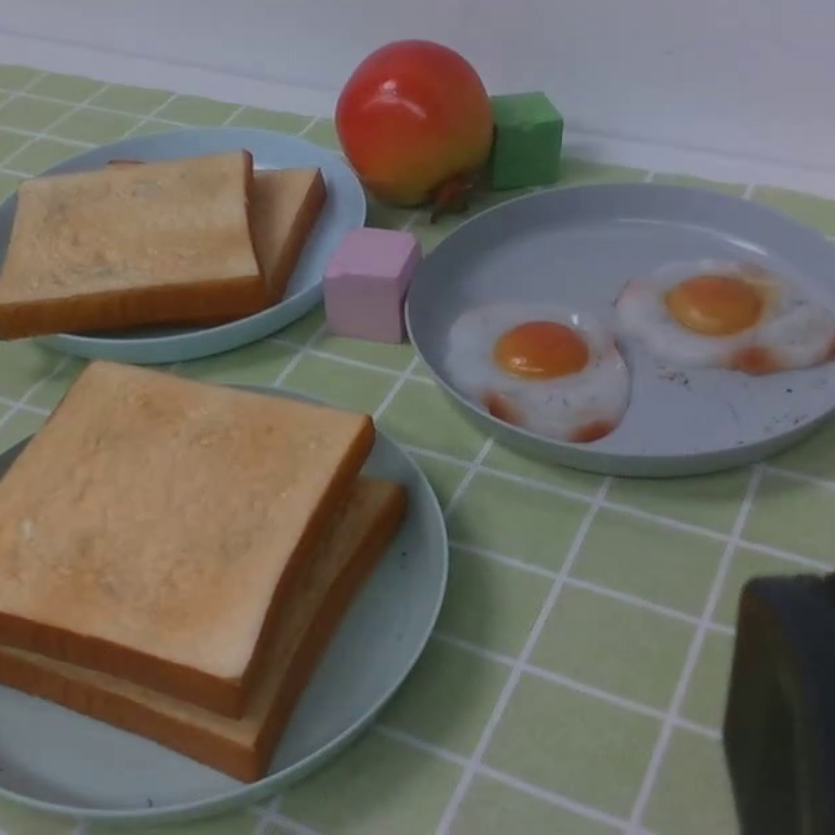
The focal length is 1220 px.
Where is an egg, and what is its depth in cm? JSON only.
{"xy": [531, 352], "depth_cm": 49.5}
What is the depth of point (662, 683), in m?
0.380
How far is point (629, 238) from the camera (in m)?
0.563
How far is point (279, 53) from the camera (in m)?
0.723
